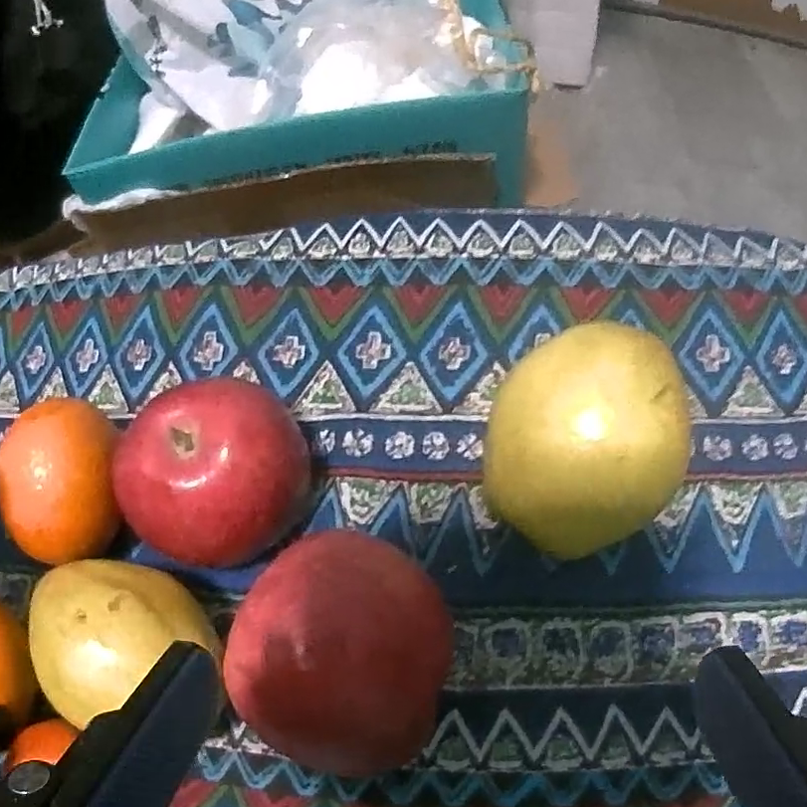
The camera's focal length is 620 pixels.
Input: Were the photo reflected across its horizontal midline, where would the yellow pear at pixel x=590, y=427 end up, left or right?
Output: Right.
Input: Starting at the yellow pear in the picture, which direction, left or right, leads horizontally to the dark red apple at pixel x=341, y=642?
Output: Left.
